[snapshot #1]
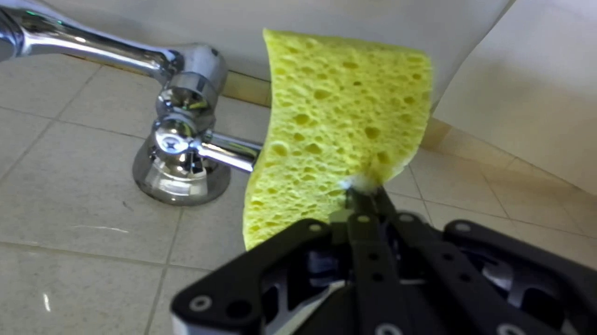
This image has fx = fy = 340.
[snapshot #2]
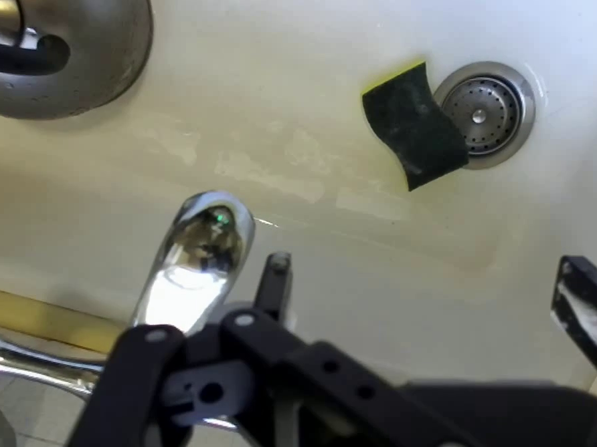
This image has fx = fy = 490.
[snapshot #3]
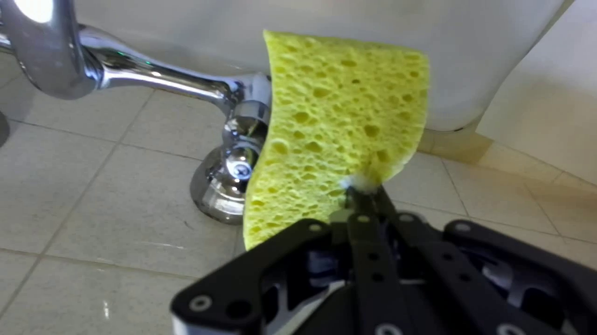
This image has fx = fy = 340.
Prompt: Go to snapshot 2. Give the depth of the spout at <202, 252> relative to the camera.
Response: 16.8cm

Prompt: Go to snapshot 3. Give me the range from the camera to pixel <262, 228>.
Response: 15.4cm

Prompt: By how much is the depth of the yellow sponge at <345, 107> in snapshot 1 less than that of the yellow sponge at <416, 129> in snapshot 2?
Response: 37.7cm

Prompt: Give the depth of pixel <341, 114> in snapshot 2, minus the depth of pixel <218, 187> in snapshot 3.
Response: 25.9cm

